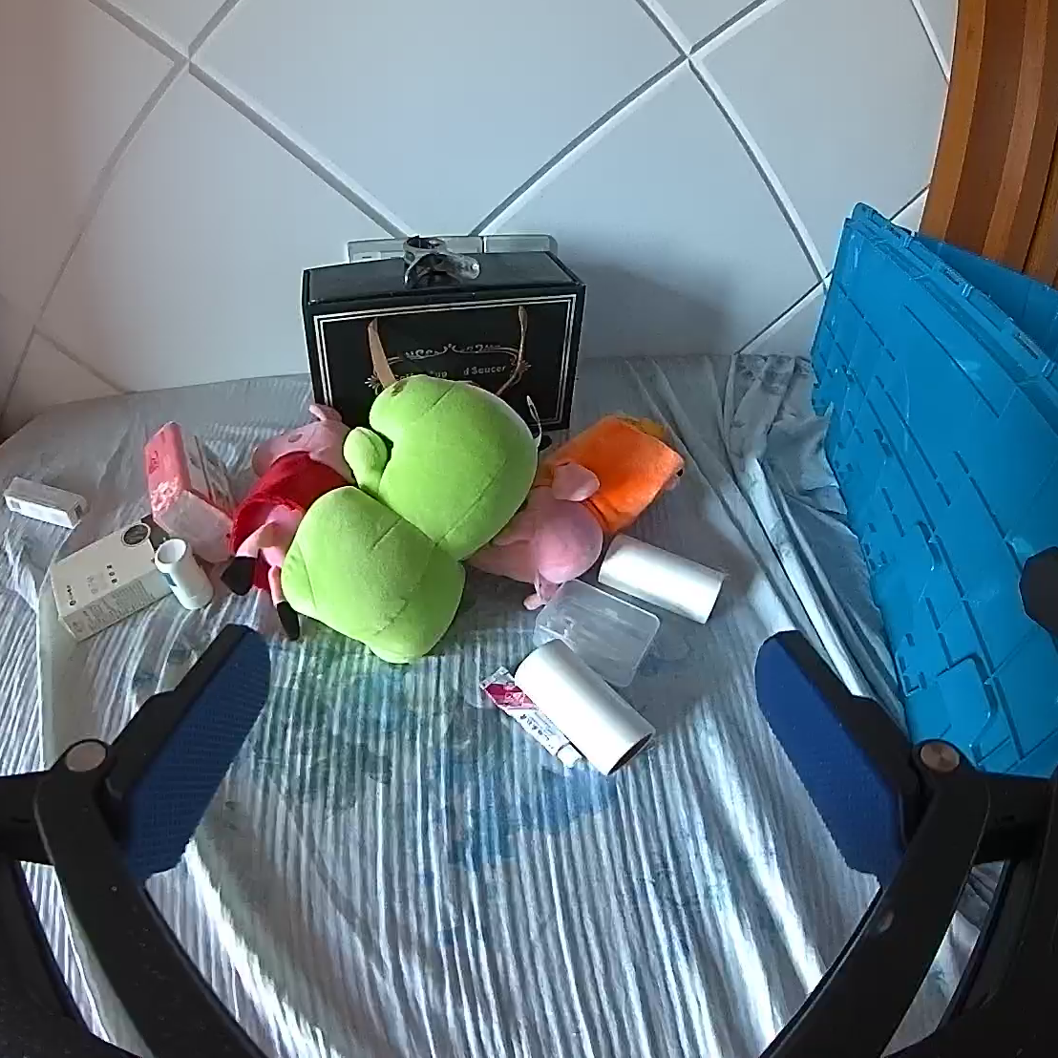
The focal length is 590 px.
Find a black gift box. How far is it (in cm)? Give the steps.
Location: (501, 331)
Opposite edges: (307, 342), (578, 342)
Size in the image = 578 - 307 = 271 px
Physical size ~ 27.1 cm
Distance from the camera = focal length * physical size / size in the image = 590 * 27.1 / 271 = 59.0 cm
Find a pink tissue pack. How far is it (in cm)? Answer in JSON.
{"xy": [188, 482], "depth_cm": 43.4}
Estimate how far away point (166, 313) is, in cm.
65.0
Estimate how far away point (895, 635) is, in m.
0.41
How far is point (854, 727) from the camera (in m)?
0.07
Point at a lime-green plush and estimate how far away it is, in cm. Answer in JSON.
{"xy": [358, 568], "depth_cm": 35.8}
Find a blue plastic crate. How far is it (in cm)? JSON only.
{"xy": [968, 452], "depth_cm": 29.0}
